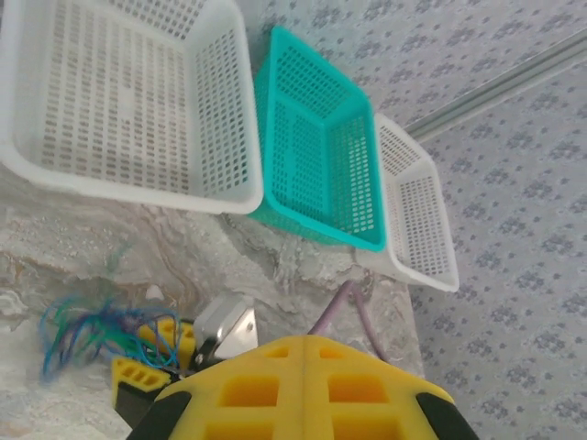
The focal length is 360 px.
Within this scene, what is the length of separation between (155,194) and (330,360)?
311 mm

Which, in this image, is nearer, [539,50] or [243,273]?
[243,273]

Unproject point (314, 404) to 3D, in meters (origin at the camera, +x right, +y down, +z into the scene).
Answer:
(0.003, 0.031, 0.060)

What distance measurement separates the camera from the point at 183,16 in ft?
1.725

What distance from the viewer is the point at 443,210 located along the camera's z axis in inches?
32.77

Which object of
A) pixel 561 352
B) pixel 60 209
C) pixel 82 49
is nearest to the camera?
pixel 60 209

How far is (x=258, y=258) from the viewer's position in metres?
0.545

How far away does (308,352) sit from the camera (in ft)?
0.261

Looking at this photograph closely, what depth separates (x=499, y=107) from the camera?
31.65 inches

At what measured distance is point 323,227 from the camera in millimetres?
507

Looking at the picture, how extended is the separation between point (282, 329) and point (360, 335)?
0.605 feet

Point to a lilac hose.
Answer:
(332, 307)

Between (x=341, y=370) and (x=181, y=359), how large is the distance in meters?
0.277

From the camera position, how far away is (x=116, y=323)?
36.6 cm

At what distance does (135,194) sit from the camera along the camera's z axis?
13.09 inches

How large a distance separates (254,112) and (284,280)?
0.257m

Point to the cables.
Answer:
(83, 331)

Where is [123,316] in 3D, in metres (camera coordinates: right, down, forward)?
(-0.184, 0.101, 0.377)

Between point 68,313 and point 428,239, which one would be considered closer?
point 68,313
